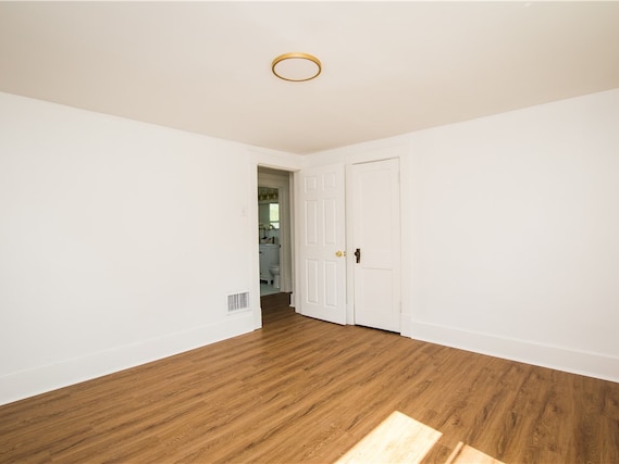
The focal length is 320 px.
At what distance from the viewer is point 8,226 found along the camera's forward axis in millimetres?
2606

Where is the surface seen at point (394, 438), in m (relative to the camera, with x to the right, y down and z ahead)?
(0.54, 1.31, 2.05)

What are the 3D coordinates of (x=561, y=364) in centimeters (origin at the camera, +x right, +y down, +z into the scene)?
(232, 122, 294)

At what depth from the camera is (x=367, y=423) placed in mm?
2215

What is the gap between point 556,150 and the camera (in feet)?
9.73

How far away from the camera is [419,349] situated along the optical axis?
352 centimetres

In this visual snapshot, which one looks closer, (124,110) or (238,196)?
(124,110)

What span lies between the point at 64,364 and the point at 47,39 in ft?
8.38

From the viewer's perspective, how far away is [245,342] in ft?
12.7

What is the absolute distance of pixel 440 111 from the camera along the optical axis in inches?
125

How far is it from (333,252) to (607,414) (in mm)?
3091

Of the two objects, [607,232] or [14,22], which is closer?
[14,22]

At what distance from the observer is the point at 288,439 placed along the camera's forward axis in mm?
2064

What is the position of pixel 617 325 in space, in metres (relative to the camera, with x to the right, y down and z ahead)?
(2.61, 0.79, 2.72)

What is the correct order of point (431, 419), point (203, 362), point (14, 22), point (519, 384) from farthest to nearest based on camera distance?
point (203, 362)
point (519, 384)
point (431, 419)
point (14, 22)

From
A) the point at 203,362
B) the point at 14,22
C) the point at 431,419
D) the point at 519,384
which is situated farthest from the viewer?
the point at 203,362

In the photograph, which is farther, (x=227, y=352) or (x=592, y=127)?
(x=227, y=352)

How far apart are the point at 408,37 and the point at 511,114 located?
190cm

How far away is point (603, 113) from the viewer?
2.76 metres

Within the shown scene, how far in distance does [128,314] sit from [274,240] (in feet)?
17.0

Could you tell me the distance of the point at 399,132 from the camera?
12.7ft

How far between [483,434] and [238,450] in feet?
5.11

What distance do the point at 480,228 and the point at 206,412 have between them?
3.09 m
